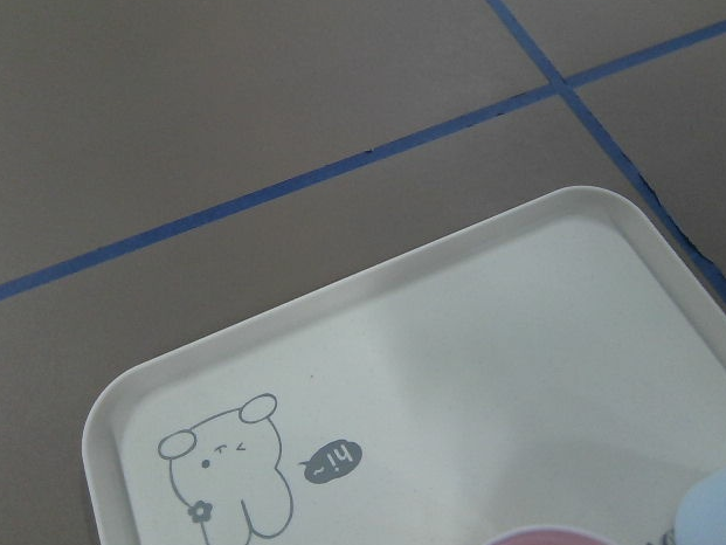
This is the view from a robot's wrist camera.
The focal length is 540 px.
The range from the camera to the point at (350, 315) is 28.6 cm.
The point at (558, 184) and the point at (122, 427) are 27.0 cm apart.
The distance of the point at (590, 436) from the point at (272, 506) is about 15.1 cm.
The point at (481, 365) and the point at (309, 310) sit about 9.2 cm from each other.
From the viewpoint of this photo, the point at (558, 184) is 31.8 cm away.
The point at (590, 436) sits 25.4 cm from the camera.
